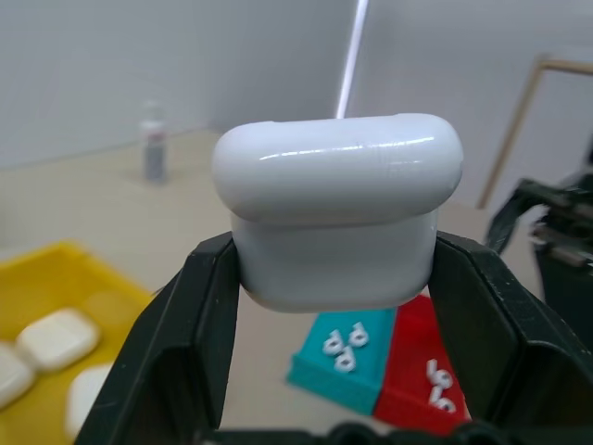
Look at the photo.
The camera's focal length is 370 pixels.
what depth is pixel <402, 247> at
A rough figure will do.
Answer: 0.08 m
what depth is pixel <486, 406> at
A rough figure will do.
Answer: 0.07 m
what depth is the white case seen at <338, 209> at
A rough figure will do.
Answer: 0.08 m
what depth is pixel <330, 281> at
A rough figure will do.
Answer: 0.09 m
